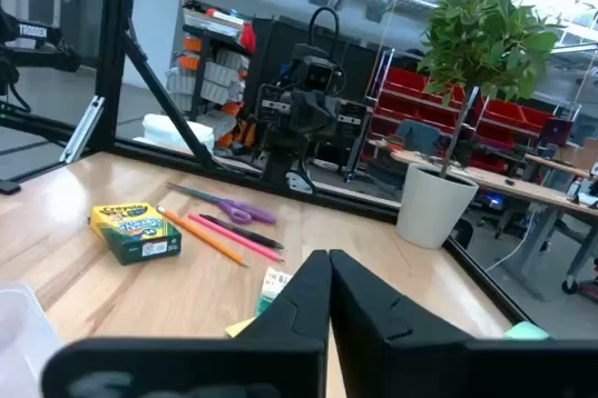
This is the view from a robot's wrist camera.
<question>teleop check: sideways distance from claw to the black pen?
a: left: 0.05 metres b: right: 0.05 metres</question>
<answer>a</answer>
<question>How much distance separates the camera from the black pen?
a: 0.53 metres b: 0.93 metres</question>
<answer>a</answer>
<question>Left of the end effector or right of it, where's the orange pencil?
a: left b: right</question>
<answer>a</answer>
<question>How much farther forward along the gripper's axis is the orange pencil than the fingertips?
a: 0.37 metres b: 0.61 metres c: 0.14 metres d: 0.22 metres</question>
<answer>a</answer>
